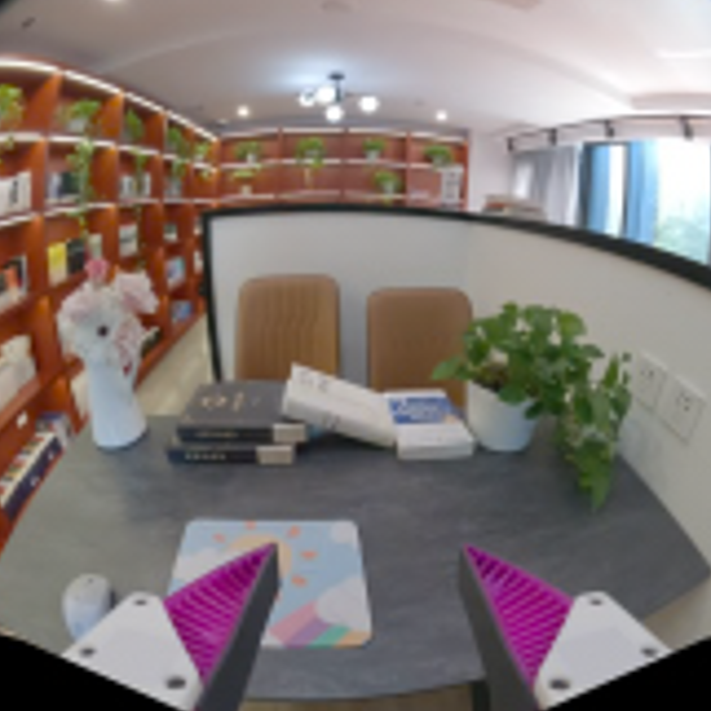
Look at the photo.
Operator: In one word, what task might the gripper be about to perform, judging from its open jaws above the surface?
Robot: Grasping
Operator: What's the as-the-crow-flies distance from the grey table located at (x=576, y=527) to the surface at (x=554, y=381)?
Robot: approximately 242 mm
Operator: Depth to the surface at (x=359, y=479), please.
Robot: approximately 617 mm
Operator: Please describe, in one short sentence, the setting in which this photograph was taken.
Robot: The setting is an indoor room with a grey table and wooden shelves holding books and plants.
Operator: 1000 mm: is the grey table located at (x=576, y=527) farther than that from the camera? Return a boolean.
Robot: false
Operator: How far away from the viewer does the surface at (x=373, y=214) sit?
Robot: approximately 1539 mm
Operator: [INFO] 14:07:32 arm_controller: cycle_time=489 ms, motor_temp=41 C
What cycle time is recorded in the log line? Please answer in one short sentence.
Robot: The recorded cycle time is 489 ms.
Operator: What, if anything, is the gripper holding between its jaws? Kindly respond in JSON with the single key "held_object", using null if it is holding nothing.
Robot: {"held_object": null}
